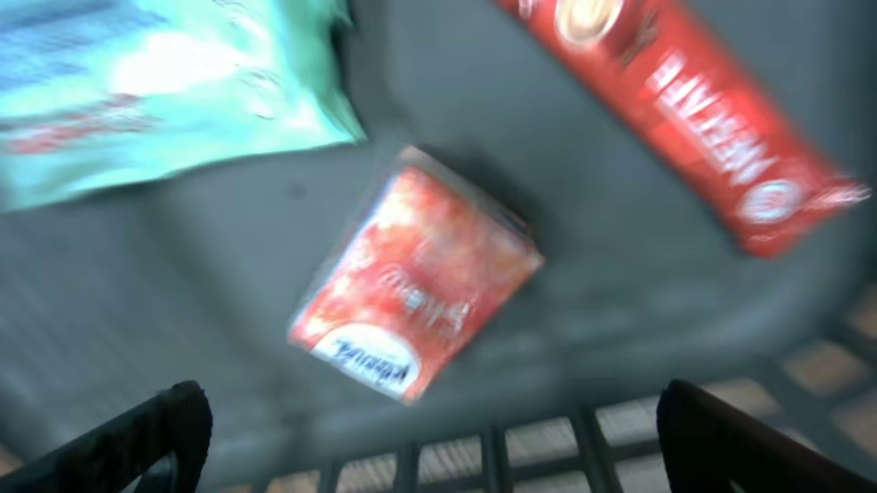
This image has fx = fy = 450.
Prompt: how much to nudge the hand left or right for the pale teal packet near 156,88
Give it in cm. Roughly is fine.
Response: 8 cm left.

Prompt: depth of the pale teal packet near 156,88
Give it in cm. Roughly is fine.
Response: 12 cm.

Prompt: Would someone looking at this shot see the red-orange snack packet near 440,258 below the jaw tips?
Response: No.

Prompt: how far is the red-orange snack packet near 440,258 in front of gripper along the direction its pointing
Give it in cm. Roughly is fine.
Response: 5 cm.

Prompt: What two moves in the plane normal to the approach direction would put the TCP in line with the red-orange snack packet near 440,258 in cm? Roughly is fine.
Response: 0 cm right, 1 cm up.

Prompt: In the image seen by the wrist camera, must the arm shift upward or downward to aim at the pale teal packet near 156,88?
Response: Up.

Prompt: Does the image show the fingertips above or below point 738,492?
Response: Above.

